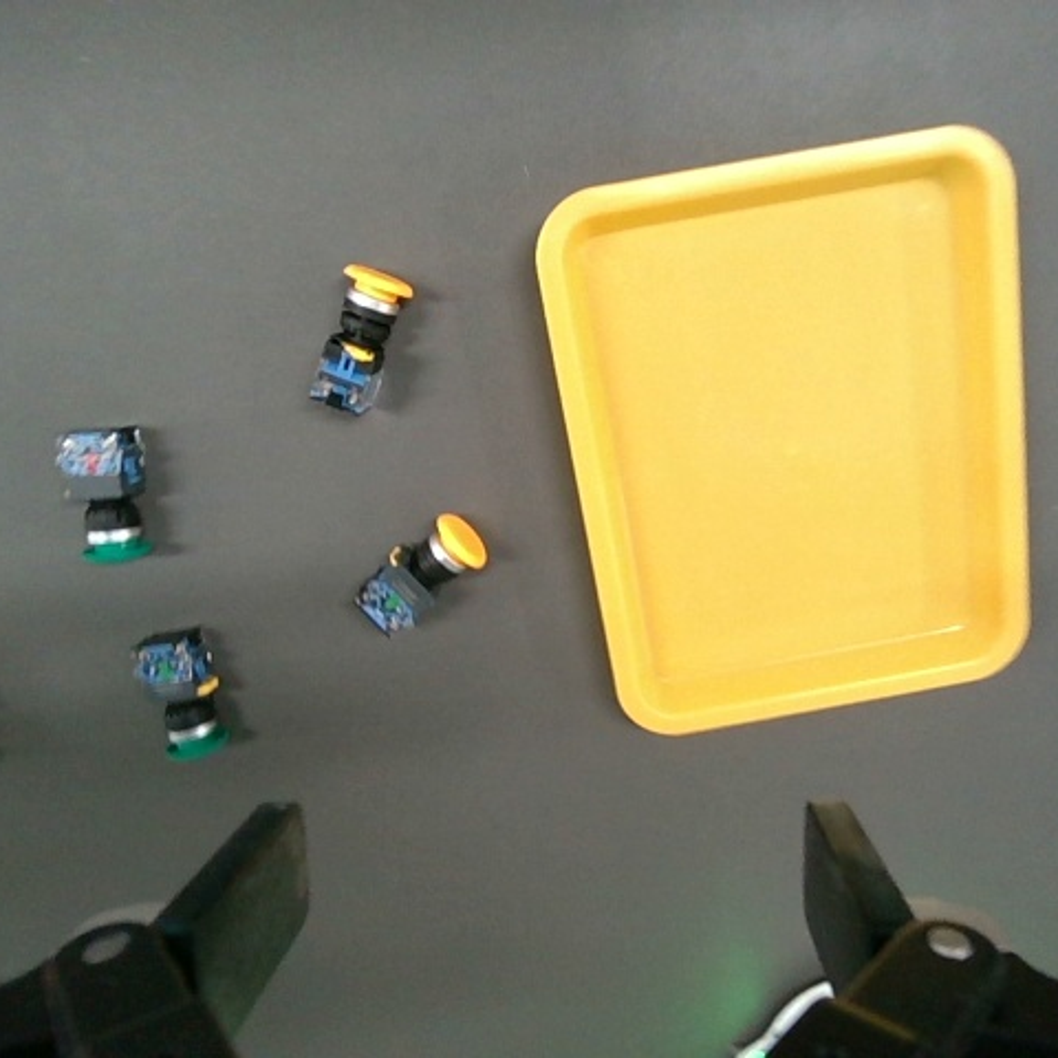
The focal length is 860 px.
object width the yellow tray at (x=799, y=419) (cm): 27
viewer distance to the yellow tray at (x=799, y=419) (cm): 52
